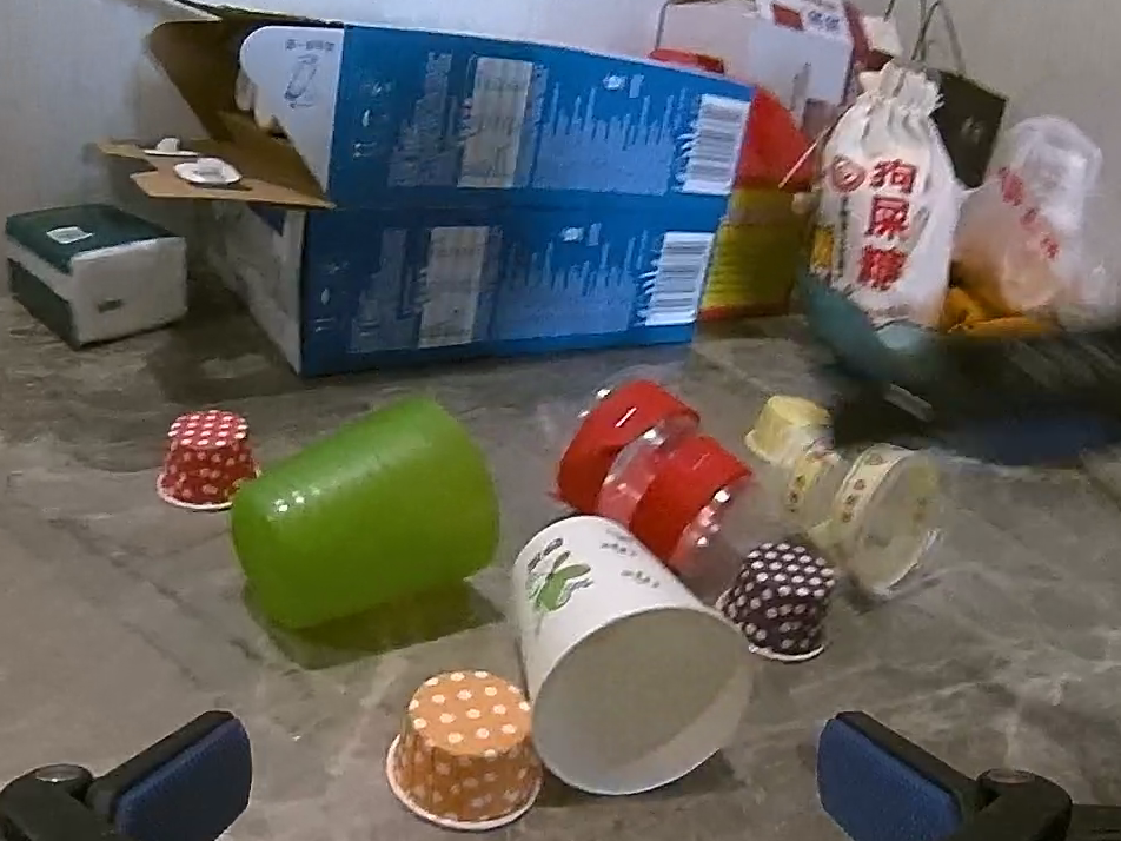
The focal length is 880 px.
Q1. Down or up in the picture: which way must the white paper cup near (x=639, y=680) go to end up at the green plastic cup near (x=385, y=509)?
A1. Up

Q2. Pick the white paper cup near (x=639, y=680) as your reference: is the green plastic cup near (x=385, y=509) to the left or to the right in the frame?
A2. Left

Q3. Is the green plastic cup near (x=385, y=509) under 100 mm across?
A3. Yes

